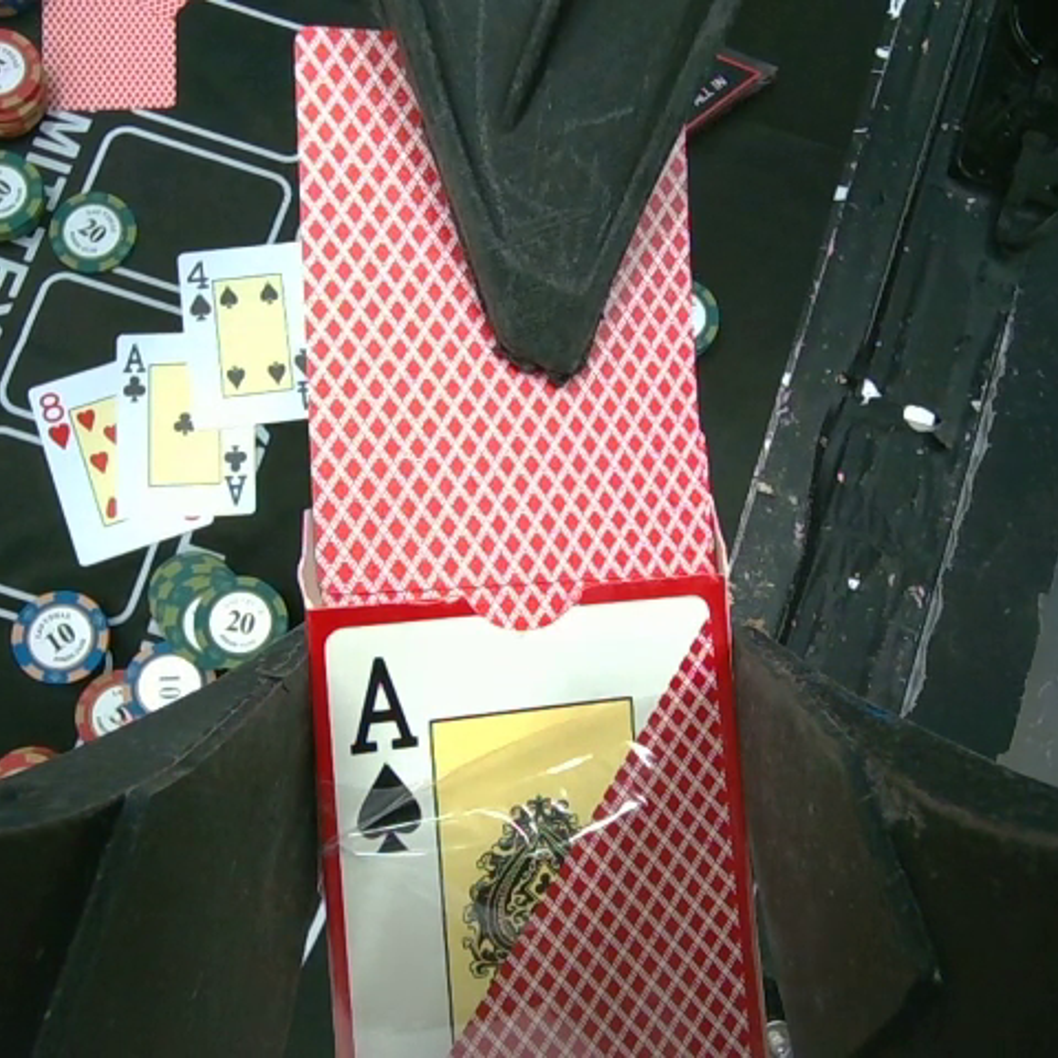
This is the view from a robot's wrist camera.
- Scanning the image like a line of Arabic text, which would you come to first, the red-backed card located at (508, 710) or the green chip located at (91, 230)?
- the red-backed card
- Suppose the picture is reflected across a vertical line. Would the red-backed card located at (508, 710) then sit to the right or left of the green chip located at (91, 230)?
- left
- Making a collage where they overlap and the real depth order is kept, which of the red-backed card located at (508, 710) or the green chip located at (91, 230) goes in front?
- the red-backed card
- If this image loads line by line from the bottom up, which of the red-backed card located at (508, 710) or the green chip located at (91, 230) appears on screen first?
- the red-backed card
